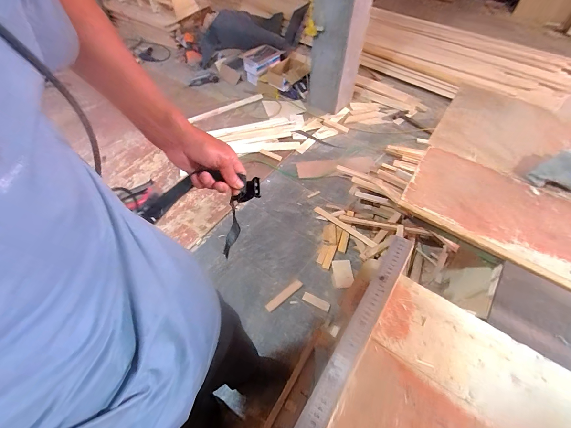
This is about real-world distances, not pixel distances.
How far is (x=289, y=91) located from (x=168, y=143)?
2085mm

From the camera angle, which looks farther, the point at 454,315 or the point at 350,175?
the point at 350,175

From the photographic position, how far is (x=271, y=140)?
2030 mm

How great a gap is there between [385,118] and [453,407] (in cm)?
211.6

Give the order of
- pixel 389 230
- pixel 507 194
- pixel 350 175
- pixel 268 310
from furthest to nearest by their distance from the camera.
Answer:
pixel 350 175
pixel 389 230
pixel 268 310
pixel 507 194

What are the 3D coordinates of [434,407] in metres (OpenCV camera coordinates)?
(0.234, 0.303, 0.432)

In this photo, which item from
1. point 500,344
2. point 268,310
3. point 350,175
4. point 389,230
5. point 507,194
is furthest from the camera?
point 350,175

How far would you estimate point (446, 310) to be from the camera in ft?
1.72

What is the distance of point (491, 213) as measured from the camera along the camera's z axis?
63.8cm

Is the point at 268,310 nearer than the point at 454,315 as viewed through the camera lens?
No

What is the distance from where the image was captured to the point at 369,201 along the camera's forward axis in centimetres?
160.8

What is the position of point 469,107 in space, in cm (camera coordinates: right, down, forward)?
(60.8, -35.3, 91.1)

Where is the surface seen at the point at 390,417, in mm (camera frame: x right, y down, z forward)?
(162, 313, 424)

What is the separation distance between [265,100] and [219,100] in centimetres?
39.9

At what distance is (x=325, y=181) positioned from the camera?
179.2cm

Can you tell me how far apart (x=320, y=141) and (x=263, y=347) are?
56.02 inches

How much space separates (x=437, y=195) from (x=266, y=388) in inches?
36.77

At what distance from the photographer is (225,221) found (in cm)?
162.5

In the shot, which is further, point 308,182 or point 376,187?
point 308,182

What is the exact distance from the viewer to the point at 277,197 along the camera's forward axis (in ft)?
5.72

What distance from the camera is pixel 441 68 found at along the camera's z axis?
2.32 metres

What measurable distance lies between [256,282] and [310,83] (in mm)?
1636

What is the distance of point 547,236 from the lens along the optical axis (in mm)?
604
